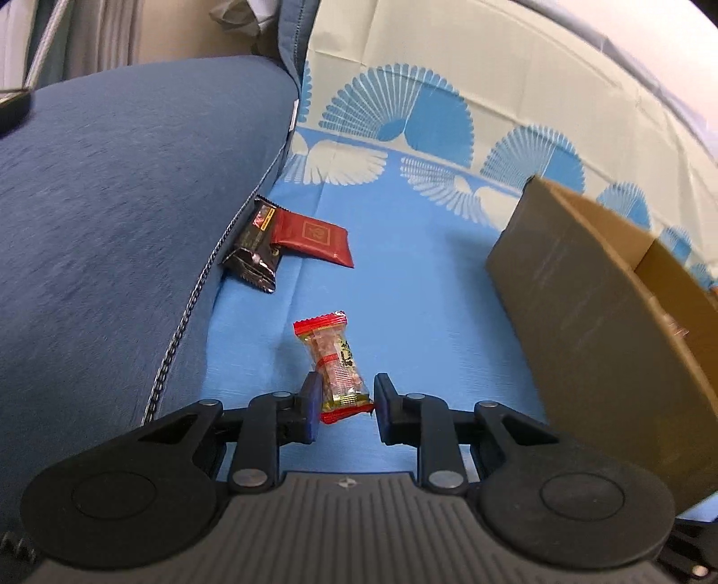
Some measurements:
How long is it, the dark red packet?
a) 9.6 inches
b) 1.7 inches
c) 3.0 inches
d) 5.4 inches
c) 3.0 inches
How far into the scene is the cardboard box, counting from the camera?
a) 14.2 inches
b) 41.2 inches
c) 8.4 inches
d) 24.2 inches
c) 8.4 inches
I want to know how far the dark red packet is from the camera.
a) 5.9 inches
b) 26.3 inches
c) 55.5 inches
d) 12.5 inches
d) 12.5 inches
